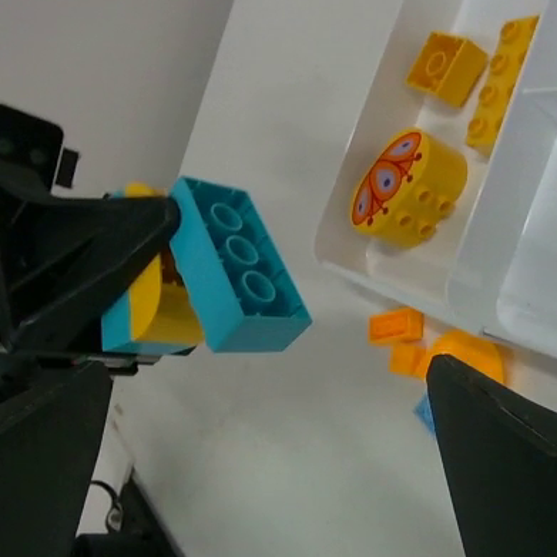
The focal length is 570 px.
1. Judging sizes from this photo as if everything were the same distance away, would you underestimate or overestimate the size of the orange brick near (446, 64) relative to the teal lego near (244, 267)?
Underestimate.
2. If the teal lego near (244, 267) and the orange brick near (446, 64) swapped places, would the teal lego near (244, 267) look smaller to the camera afterward?
Yes.
3. Which direction, right or left as seen in the image, should the teal lego near (244, 267) be nudged to get it closer to the yellow brick near (500, 79)?
Right.
4. If the camera turned away from the yellow brick near (500, 79) by mistake, from which edge of the view would the yellow brick near (500, 79) leave, right or left?
Right.
5. Of the teal lego near (244, 267) or the orange brick near (446, 64), which would a right-moving sweep hit last?
The orange brick.
